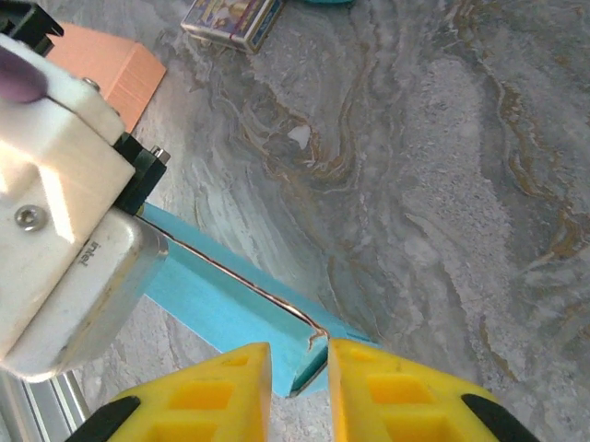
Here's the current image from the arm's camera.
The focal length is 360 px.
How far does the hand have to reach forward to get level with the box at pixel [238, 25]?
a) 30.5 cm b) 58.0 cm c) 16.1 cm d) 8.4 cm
a

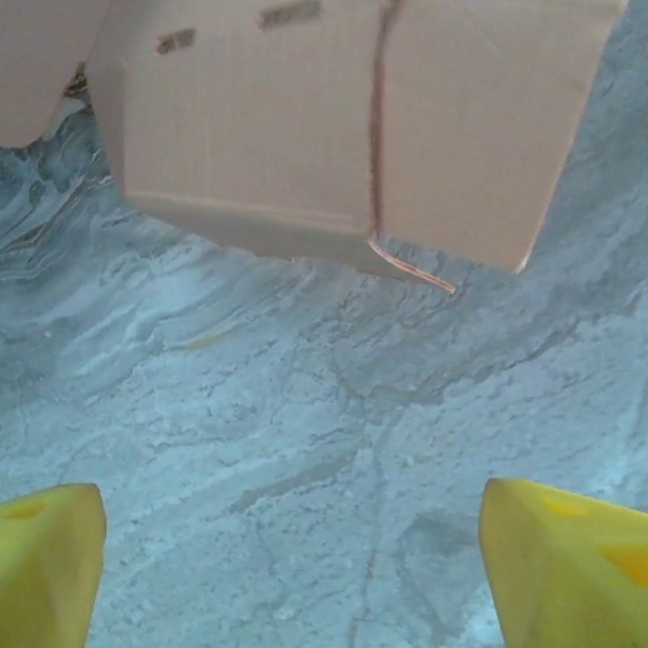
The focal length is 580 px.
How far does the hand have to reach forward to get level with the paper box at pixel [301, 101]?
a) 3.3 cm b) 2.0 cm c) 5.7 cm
c

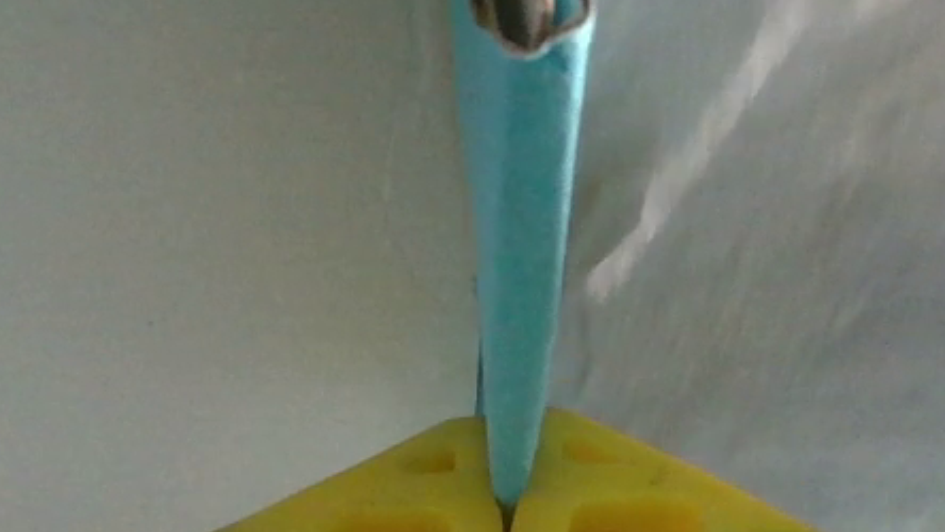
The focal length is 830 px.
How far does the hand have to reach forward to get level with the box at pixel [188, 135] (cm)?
0.9 cm

